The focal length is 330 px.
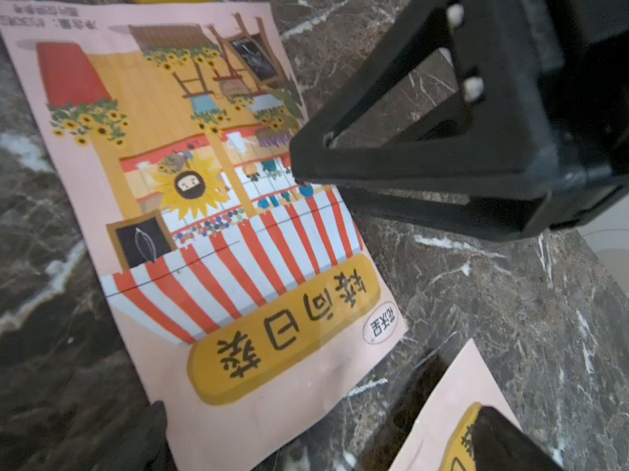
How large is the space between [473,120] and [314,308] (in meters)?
0.087

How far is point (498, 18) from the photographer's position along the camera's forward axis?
0.080 m

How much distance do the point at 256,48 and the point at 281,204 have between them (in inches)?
3.49

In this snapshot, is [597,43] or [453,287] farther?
[453,287]

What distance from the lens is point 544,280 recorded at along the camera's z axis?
24.3 centimetres

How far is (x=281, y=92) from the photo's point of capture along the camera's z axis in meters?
0.175

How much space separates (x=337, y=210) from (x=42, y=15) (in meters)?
0.137

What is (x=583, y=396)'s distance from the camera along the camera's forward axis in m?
0.215

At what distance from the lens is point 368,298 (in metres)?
0.151

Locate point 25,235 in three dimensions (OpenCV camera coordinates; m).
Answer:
(-0.087, 0.000, 0.101)

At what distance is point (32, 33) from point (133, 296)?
0.101 m

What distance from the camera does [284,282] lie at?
135 mm

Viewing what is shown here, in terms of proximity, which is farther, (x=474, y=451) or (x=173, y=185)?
(x=173, y=185)

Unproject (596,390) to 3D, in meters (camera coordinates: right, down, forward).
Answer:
(0.192, 0.100, 0.225)

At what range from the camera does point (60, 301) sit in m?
0.099

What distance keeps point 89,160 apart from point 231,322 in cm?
7.3

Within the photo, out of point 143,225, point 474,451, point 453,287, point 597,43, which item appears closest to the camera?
point 597,43

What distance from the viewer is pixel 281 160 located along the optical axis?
156 millimetres

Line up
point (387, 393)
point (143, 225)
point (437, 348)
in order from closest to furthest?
1. point (143, 225)
2. point (387, 393)
3. point (437, 348)

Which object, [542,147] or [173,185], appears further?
[173,185]

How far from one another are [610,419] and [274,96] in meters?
0.291

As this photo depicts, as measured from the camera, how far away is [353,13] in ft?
0.795

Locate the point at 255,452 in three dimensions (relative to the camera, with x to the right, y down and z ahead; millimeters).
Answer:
(-20, 68, 110)
